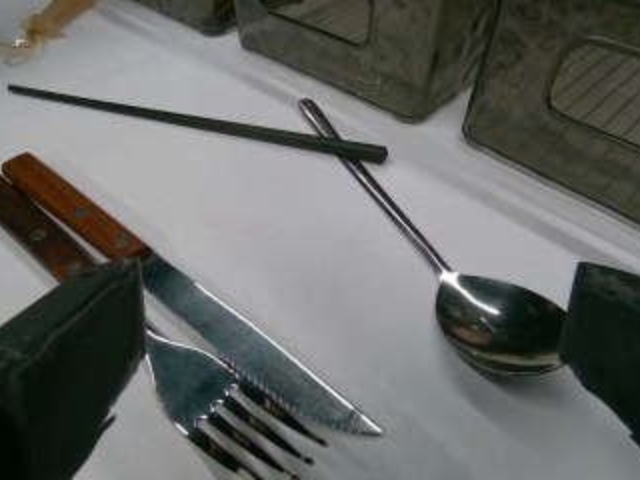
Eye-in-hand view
which is nearer, the point at <39, 189> or the point at <515, 343>
point at <515, 343>
Work out how far the point at <331, 303> is from the camera's viewpoint. Give it in m. Leave out the unit.
0.158
For the point at <111, 295> and the point at <51, 223>, which is farther from the camera?
point at <51, 223>
